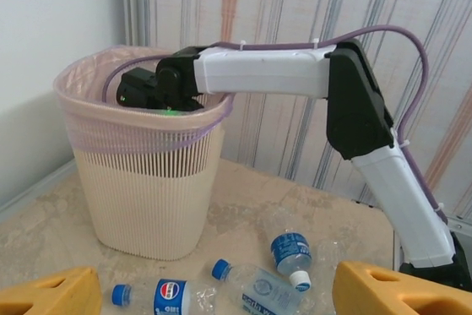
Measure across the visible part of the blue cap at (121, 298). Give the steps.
Actual size ≈ 3.0 cm
Edge pixels: (121, 285), (121, 306)
Size in the image = 306 - 285 = 21 px
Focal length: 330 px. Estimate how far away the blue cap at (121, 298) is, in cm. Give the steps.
Distance from the camera = focal length · actual size / size in the image = 330 · 3.0 / 21 = 47.1 cm
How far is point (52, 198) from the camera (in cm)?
69.3
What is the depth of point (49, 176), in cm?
78.2
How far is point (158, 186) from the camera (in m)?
0.477
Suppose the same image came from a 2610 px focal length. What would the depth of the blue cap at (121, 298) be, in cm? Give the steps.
Distance from the camera = focal length · actual size / size in the image = 2610 · 3.0 / 21 = 372.9 cm
